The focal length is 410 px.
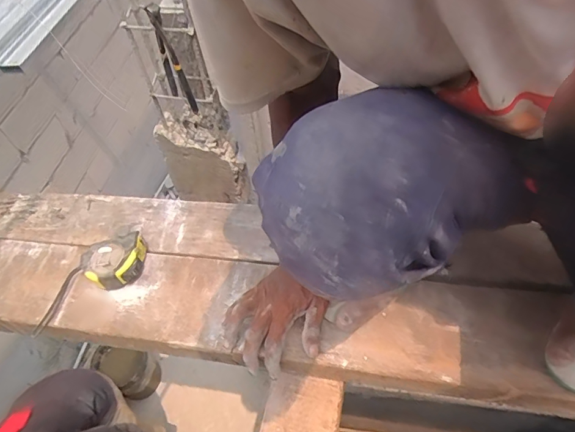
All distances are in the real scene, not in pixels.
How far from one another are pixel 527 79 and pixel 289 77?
0.199 meters

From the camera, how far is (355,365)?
0.559 m

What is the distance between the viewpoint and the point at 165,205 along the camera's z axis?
0.741 meters

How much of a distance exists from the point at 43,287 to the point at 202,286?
263mm

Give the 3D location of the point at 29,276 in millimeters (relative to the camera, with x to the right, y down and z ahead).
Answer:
(-428, 100, 663)

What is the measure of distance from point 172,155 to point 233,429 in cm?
182.8

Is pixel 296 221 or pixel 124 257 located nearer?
pixel 296 221

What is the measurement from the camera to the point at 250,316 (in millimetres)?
567

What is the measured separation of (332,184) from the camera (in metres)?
0.220

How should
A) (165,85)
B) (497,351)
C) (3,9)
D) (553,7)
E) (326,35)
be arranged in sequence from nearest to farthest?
(553,7) → (326,35) → (497,351) → (165,85) → (3,9)

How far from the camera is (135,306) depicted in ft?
2.046

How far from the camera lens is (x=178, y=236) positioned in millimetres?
700

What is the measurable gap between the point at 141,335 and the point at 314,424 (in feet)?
0.932

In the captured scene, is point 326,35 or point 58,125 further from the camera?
point 58,125

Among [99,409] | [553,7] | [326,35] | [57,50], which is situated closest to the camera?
[553,7]

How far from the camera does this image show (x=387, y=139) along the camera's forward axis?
219 mm

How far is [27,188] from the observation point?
2.004m

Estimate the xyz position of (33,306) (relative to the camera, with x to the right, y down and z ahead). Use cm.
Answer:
(-40.1, 14.2, 63.1)

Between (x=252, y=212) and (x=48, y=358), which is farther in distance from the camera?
(x=48, y=358)

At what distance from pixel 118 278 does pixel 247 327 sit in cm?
21.6

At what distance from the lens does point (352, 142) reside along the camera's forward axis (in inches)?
8.78

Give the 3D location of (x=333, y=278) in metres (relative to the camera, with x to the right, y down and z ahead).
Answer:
(0.027, 0.037, 0.243)

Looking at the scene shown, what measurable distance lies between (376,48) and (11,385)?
240.8 cm
